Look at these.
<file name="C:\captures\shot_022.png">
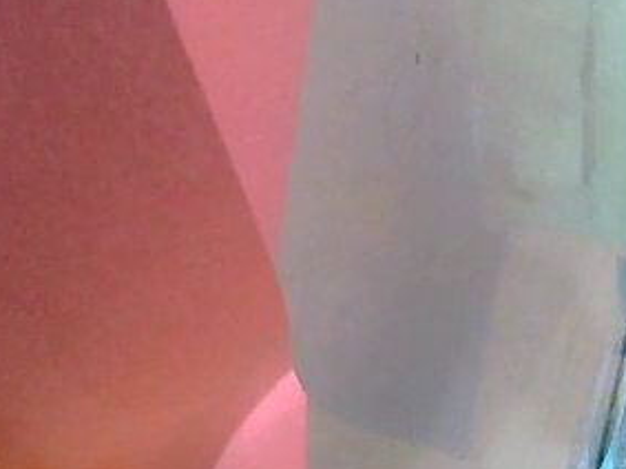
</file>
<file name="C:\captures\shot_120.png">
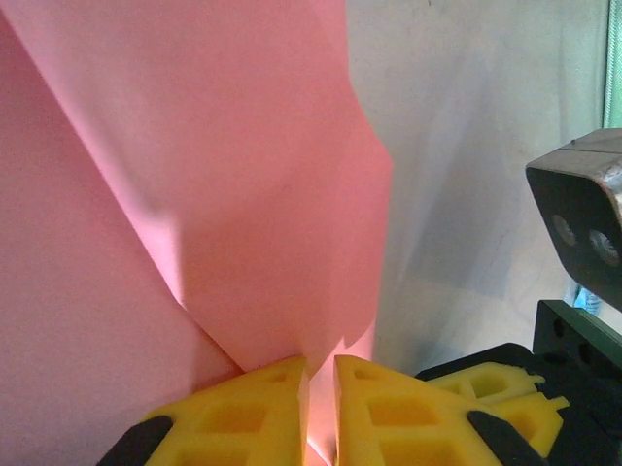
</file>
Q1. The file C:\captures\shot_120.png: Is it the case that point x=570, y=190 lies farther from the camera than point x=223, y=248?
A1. yep

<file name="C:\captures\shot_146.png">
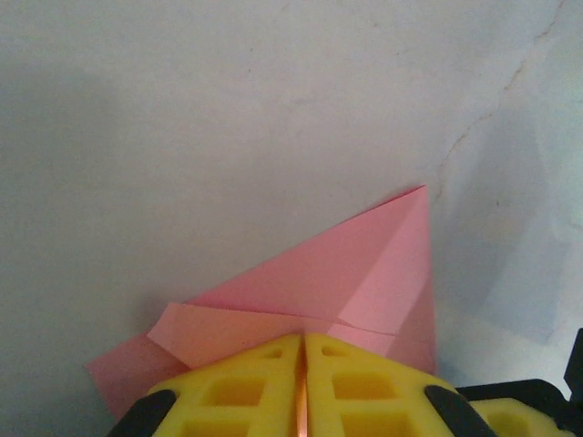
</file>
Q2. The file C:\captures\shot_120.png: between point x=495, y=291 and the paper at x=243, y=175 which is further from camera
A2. point x=495, y=291

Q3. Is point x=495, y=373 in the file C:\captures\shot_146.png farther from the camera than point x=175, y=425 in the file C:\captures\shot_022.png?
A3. yep

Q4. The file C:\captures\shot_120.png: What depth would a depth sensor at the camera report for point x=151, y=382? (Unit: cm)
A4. 6.9

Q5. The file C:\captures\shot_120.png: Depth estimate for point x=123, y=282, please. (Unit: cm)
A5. 6.2

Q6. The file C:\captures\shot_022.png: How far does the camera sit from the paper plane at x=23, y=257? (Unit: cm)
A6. 7.4

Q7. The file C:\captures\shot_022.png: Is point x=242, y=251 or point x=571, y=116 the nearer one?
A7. point x=242, y=251

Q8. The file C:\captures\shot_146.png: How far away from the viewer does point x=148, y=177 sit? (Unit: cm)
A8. 6.4

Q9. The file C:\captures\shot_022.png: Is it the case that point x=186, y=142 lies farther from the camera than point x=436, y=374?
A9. nope

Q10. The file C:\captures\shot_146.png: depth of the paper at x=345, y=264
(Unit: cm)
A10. 9.9

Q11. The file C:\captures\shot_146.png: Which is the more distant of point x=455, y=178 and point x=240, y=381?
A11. point x=455, y=178

